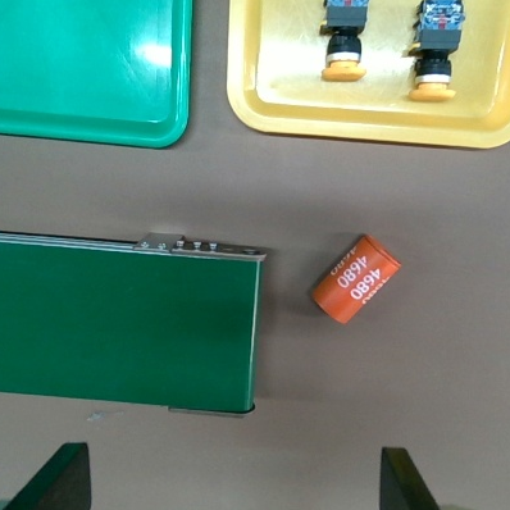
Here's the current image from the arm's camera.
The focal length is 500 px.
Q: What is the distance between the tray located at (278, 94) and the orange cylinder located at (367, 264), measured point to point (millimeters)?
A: 176mm
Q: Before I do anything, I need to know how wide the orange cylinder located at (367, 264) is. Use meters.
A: 0.046m
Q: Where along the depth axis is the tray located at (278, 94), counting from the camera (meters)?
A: 0.453m
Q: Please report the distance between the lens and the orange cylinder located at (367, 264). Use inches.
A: 18.2in
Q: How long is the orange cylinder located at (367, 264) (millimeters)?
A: 81mm
